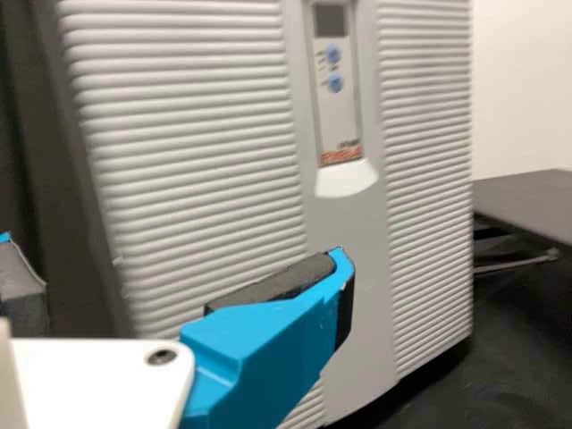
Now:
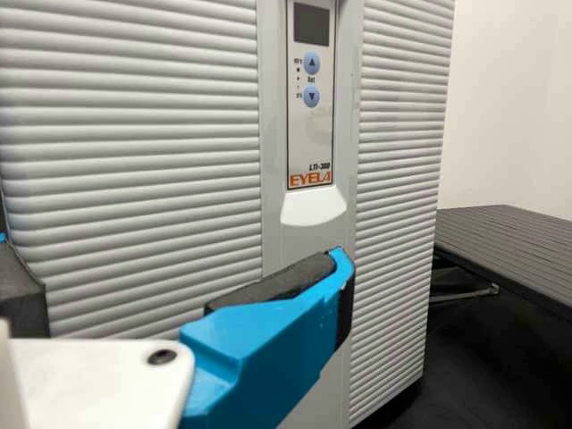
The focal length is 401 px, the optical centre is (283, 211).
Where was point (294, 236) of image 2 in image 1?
[329, 206]
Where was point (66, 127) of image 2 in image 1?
[139, 130]
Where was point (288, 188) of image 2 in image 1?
[320, 165]
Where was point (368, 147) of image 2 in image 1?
[393, 121]
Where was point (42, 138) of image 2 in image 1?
[123, 140]
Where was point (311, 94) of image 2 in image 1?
[335, 81]
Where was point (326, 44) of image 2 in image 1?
[345, 34]
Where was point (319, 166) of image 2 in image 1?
[348, 144]
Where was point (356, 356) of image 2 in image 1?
[398, 313]
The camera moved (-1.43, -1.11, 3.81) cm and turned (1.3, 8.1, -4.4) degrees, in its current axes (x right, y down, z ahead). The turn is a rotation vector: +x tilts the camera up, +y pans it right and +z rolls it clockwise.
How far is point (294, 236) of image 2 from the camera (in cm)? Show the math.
Match in image 1: (329, 206)
Lens distortion: small
Without the rotation = (329, 206) rotated by (-1.3, -8.1, 4.4) degrees = (272, 216)
Parallax in x = 272 - 294 = -22 px
Pixels from centre = 272 - 283 = -11 px
Depth = (focal length * move right - pixels from centre * move ahead) / parallax = (401 * (-1.43) - (-11) * 3.81) / (-22) = (-573.43 - (-41.91)) / (-22) = -531.52 / (-22) = 24.2 cm
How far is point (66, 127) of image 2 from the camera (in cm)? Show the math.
Match in image 1: (139, 130)
Lens distortion: small
Without the rotation = (139, 130) rotated by (-1.3, -8.1, 4.4) degrees = (79, 121)
Parallax in x = 79 - 66 = 13 px
Pixels from centre = 79 - 283 = -204 px
Depth = (focal length * move right - pixels from centre * move ahead) / parallax = (401 * (-1.43) - (-204) * 3.81) / 13 = (-573.43 - (-777.24)) / 13 = 203.81 / 13 = 15.7 cm
